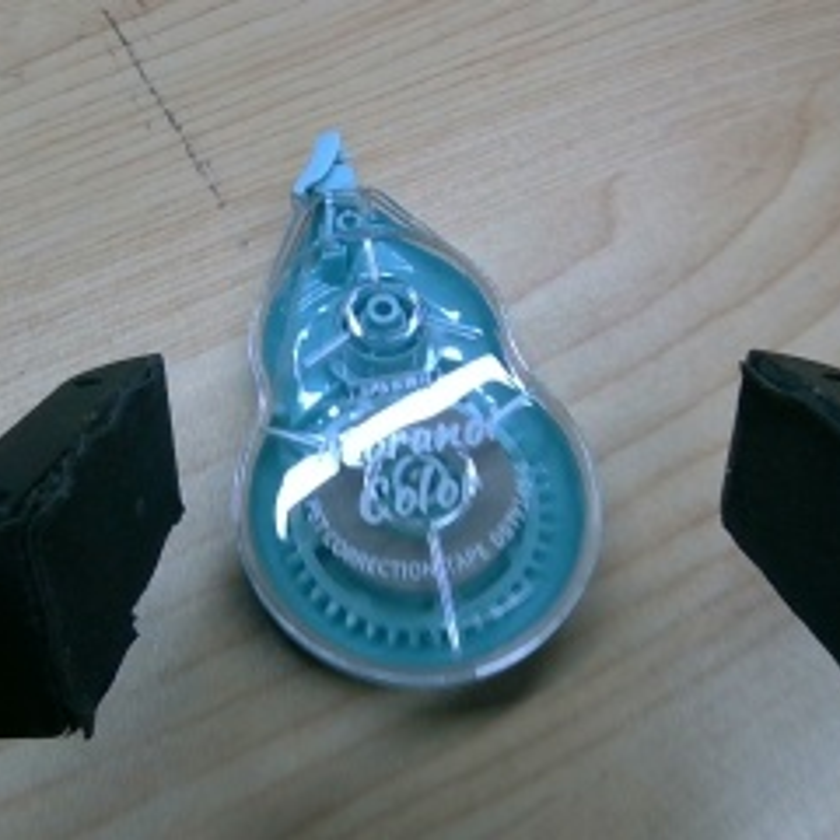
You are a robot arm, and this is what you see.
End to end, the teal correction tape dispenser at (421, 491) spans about 3 inches.
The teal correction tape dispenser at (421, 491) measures 2 inches across.
